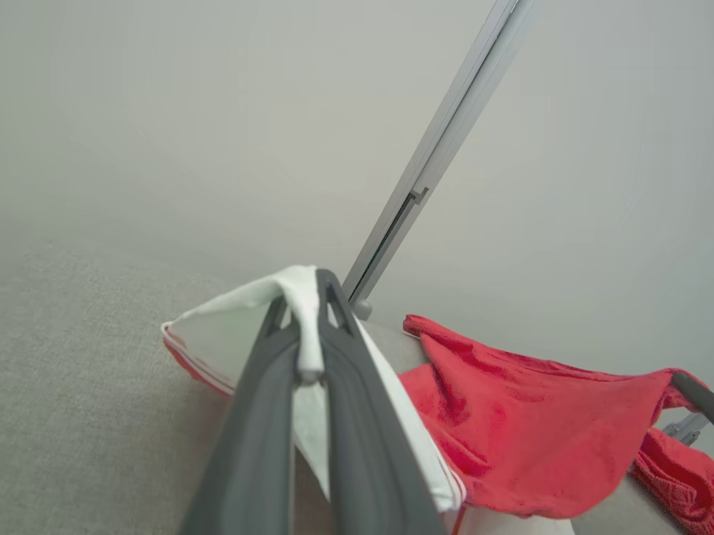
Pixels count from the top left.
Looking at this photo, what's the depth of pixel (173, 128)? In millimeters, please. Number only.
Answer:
559
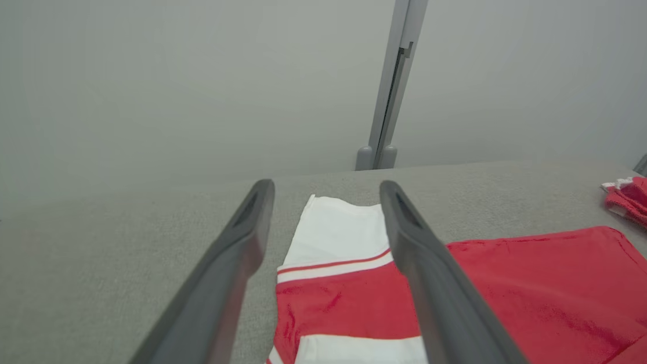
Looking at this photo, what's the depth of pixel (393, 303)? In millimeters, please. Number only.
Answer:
266
